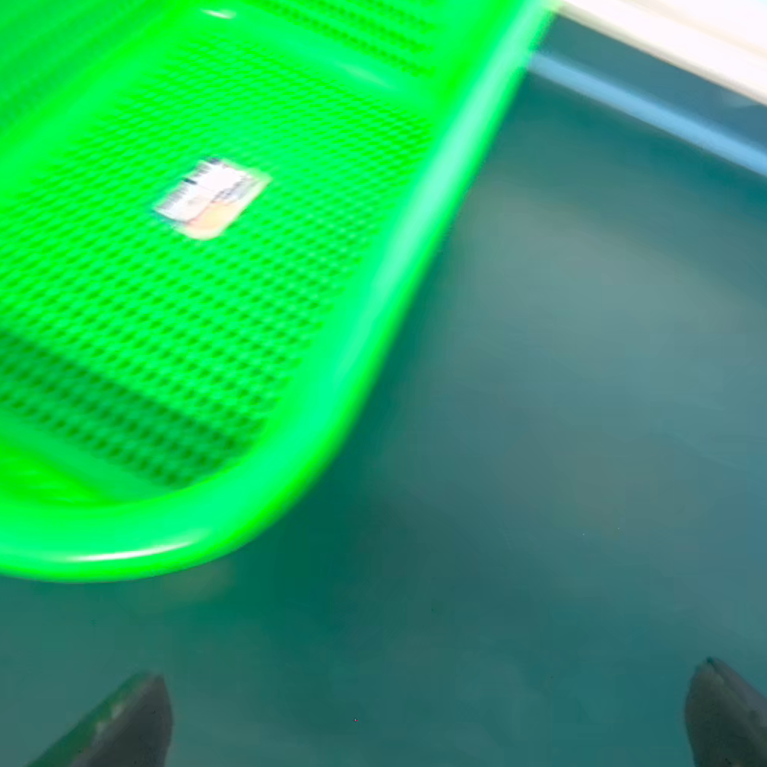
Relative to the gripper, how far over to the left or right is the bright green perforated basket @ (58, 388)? 157 mm to the left.
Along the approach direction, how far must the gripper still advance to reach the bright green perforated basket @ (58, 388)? About 140 mm.
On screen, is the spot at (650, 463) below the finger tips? No.
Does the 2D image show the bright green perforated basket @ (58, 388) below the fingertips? No.
